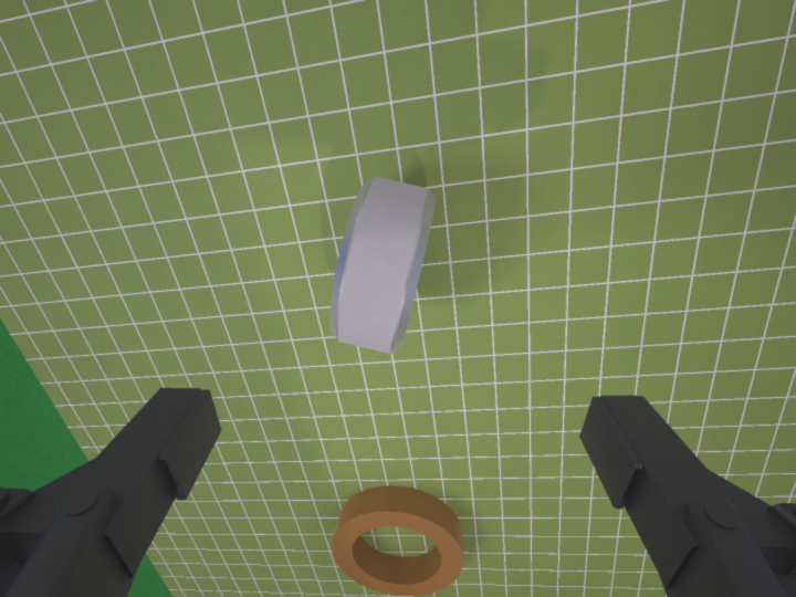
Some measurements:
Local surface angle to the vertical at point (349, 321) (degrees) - 73 degrees
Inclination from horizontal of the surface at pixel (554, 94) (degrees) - 0 degrees
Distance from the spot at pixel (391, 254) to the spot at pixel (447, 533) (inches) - 10.1 inches
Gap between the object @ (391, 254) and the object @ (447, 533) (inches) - 6.6 inches
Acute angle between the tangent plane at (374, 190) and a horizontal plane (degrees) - 70 degrees
